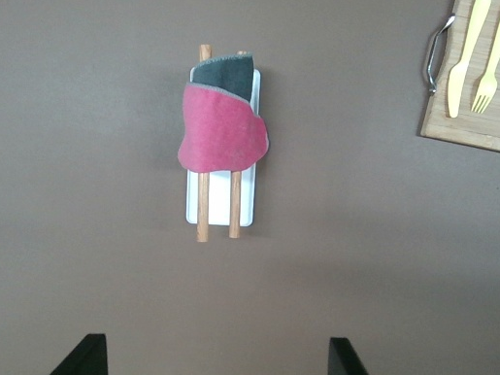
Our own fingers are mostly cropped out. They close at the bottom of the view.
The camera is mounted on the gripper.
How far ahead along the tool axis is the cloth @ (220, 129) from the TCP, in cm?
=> ~30.6 cm
